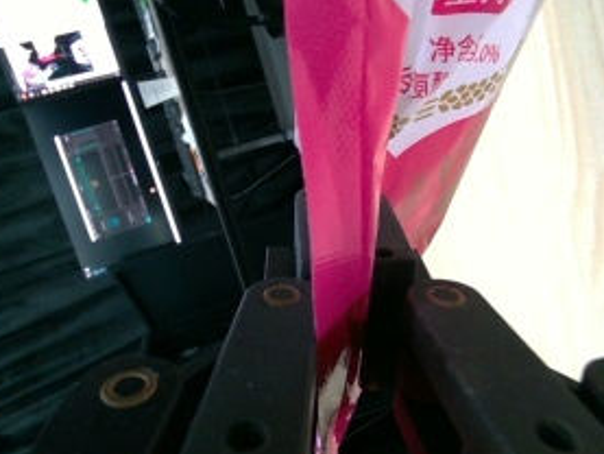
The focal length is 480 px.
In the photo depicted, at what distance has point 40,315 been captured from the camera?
6.997 feet

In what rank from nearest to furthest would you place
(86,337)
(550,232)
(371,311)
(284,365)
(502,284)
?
(284,365)
(371,311)
(550,232)
(502,284)
(86,337)

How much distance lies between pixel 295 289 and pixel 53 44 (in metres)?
1.98

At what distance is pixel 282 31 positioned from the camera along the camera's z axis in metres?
1.44

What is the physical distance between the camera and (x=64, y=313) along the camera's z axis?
84.96 inches

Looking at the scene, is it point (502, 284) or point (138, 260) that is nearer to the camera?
point (502, 284)

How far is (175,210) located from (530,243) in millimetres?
1667

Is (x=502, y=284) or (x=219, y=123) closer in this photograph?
(x=502, y=284)

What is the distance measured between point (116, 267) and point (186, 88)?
2.838 ft

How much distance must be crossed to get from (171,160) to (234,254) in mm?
717

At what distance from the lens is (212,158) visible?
4.185 feet

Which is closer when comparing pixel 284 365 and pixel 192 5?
pixel 284 365

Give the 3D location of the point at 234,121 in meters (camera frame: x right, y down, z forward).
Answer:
(-0.287, -0.450, 2.017)

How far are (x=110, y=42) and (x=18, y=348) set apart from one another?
1.40 metres

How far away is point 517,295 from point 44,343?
228.6cm

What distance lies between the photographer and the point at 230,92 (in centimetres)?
205.1

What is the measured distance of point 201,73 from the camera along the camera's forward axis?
6.714ft

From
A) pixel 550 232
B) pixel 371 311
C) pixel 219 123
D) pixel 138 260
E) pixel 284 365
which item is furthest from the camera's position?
pixel 219 123

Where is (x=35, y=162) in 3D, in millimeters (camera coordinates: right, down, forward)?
(-1164, -282, 2072)

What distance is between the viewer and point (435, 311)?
0.243ft

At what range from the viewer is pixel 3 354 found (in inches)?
82.84

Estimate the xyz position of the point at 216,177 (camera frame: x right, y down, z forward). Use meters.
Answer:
(-0.229, -0.133, 1.284)

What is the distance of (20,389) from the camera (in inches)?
83.93
